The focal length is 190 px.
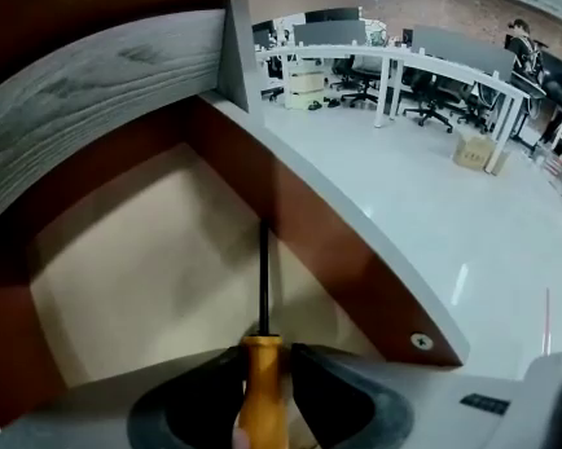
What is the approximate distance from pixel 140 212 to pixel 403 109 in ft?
11.18

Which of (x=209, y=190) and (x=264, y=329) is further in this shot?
(x=209, y=190)

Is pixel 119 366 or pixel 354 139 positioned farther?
pixel 354 139

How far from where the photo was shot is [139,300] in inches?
3.55

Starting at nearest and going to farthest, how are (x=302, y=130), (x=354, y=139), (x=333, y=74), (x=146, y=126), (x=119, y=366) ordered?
(x=119, y=366) → (x=146, y=126) → (x=354, y=139) → (x=302, y=130) → (x=333, y=74)

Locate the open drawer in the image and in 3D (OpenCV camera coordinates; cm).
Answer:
(134,273), at (-8.9, 2.8, 9.7)

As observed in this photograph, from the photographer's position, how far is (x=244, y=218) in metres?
0.13

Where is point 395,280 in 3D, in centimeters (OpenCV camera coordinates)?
(4.8, 2.2, 7.4)

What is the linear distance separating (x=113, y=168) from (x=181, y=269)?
0.343 feet

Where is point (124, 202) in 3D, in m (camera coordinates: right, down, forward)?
(-0.112, -0.019, 0.118)

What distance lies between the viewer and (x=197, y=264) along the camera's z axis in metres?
0.11

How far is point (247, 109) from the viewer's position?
11.1 centimetres

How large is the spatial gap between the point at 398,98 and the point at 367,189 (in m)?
1.70

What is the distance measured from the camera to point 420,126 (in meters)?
2.02

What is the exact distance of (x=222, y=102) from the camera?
0.11 meters

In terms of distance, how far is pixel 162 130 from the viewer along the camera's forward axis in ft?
0.45

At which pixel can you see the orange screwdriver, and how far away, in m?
(262, 428), 0.071 m

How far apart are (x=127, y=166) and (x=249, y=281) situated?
0.14 metres

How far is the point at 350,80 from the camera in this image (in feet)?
10.52
